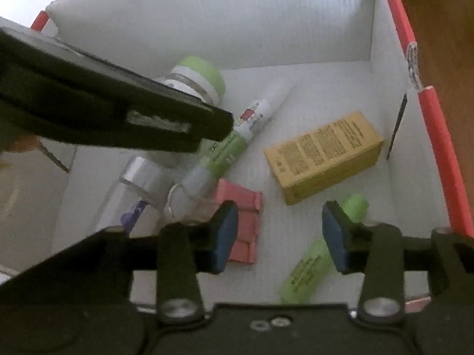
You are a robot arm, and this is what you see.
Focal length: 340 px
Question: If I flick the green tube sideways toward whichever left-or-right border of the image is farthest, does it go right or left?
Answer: left

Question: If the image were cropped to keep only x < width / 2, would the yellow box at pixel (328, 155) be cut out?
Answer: yes

